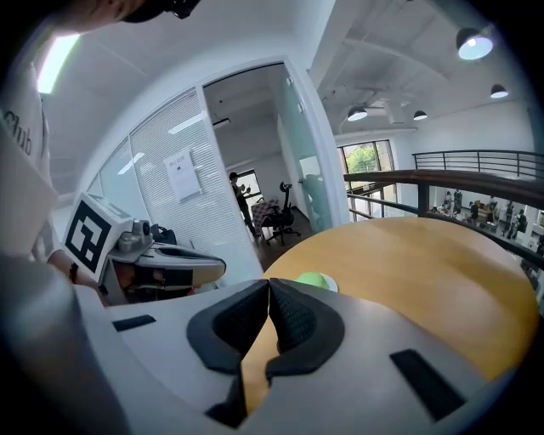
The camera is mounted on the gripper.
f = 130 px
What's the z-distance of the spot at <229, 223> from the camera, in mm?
Roughly 1260 mm from the viewpoint.
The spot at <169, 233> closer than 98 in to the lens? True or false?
True.
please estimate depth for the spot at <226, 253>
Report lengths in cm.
Somewhere near 133.7 cm.
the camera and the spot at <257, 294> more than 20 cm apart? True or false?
False.
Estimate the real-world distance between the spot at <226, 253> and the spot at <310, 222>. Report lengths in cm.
145.9 cm
